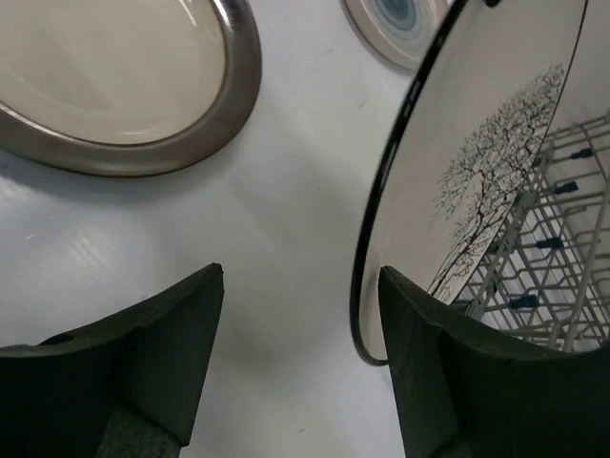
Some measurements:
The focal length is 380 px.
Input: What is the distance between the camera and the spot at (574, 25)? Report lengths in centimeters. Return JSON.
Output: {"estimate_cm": 19.7}
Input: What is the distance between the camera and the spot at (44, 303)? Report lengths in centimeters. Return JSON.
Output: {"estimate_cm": 21.9}
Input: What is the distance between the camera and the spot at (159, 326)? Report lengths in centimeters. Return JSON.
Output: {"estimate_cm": 9.0}
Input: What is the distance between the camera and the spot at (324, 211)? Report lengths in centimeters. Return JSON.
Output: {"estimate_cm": 35.4}
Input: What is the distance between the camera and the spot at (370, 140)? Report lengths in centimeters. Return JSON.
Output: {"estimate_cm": 40.6}
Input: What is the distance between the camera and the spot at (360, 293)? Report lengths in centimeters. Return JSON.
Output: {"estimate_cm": 12.6}
